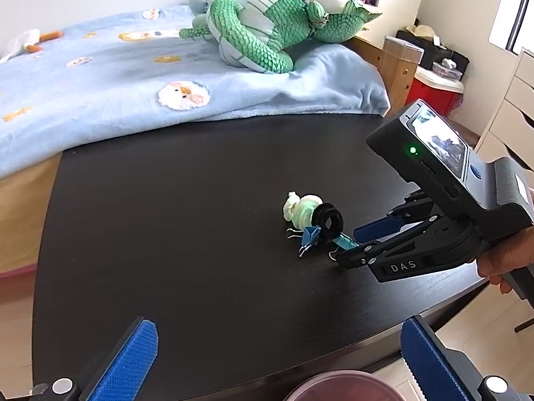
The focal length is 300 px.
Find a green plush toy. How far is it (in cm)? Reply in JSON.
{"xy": [255, 32], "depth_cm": 48.2}
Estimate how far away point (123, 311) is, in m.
0.23
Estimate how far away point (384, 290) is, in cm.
28.2
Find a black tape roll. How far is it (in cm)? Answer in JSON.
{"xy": [329, 218], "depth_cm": 32.1}
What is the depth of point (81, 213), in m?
0.29
